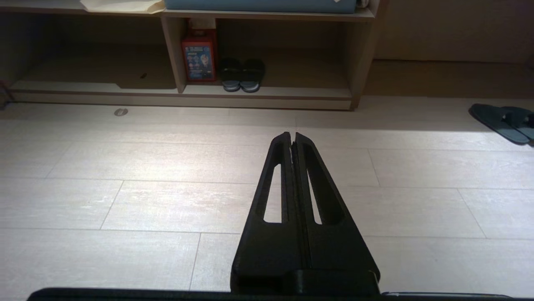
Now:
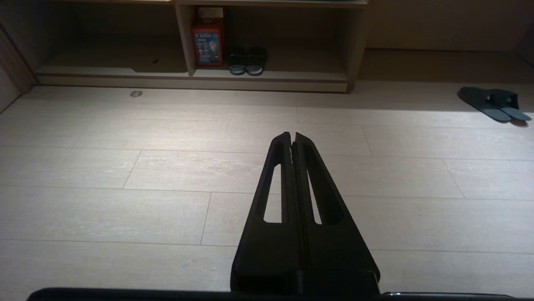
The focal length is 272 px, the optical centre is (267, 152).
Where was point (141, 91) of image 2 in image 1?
[126, 109]
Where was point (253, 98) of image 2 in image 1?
[249, 117]
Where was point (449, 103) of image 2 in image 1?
[461, 122]
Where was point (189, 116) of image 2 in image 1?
[178, 138]
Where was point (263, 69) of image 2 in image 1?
[259, 85]
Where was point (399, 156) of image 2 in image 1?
[410, 187]
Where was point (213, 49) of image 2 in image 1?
[205, 63]
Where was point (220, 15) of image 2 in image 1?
[213, 26]
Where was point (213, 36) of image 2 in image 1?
[205, 50]
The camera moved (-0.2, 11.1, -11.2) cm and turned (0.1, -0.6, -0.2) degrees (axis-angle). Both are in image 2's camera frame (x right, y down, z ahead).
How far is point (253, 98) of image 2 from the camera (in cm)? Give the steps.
In image 1: (249, 117)
Lens distortion: small
Without the rotation = (249, 117) rotated by (-0.1, 0.6, 0.2) degrees = (252, 117)
Shift in y = 117 − 98 = 19 px
Pixels from centre = 117 − 152 = -35 px
Depth = (focal length × move down − pixels from centre × move ahead) ÷ shift = (272 × 11.1 − (-35) × (-11.2)) ÷ 19 = (3019.2 − 392) ÷ 19 = 2627.2 ÷ 19 = 138.3 cm
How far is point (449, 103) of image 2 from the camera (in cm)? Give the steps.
In image 1: (461, 122)
Lens distortion: small
Without the rotation = (461, 122) rotated by (-0.1, 0.6, 0.2) degrees = (465, 123)
Shift in y = 123 − 103 = 20 px
Pixels from centre = 123 − 152 = -29 px
Depth = (focal length × move down − pixels from centre × move ahead) ÷ shift = (272 × 11.1 − (-29) × (-11.2)) ÷ 20 = (3019.2 − 324.8) ÷ 20 = 2694.4 ÷ 20 = 134.7 cm
